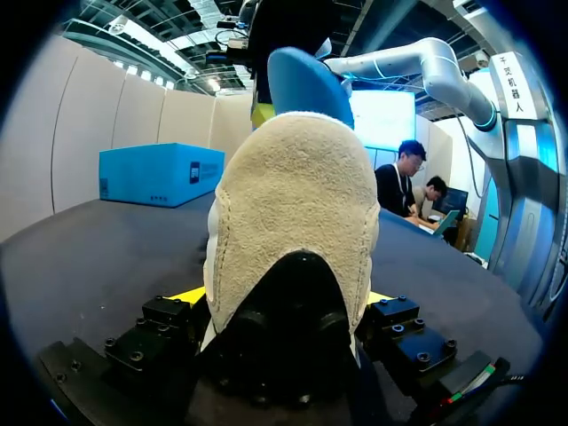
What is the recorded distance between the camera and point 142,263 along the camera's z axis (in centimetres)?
15.4

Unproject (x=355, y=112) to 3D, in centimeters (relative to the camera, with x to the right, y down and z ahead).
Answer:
(77.2, -110.7, 164.9)

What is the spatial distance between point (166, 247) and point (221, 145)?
262.7 centimetres

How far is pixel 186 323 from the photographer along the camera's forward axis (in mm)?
63

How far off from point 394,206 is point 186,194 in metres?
1.355

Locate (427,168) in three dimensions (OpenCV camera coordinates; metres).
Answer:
(1.911, -0.646, 1.866)

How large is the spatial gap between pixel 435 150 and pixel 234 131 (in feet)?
9.202

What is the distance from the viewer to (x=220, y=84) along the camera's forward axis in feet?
13.633

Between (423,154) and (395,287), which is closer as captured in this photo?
(395,287)

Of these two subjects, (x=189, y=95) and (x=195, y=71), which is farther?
(x=195, y=71)

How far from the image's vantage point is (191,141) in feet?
7.548

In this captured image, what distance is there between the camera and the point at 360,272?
0.061 metres

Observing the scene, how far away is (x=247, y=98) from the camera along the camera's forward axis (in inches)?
87.40

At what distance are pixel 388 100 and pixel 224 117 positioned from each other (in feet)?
7.115

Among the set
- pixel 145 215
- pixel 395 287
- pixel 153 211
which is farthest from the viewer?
pixel 153 211

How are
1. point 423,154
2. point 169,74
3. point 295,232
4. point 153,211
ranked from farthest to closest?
point 169,74 → point 423,154 → point 153,211 → point 295,232

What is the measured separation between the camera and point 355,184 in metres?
0.059

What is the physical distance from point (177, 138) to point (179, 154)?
2.374m

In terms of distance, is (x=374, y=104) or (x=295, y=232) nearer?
(x=295, y=232)

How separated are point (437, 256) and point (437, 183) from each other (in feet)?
5.892

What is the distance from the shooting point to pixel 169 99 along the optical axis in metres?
1.832

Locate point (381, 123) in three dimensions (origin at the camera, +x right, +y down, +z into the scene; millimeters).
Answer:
(964, -911, 1482)

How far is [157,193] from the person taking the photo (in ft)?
1.143
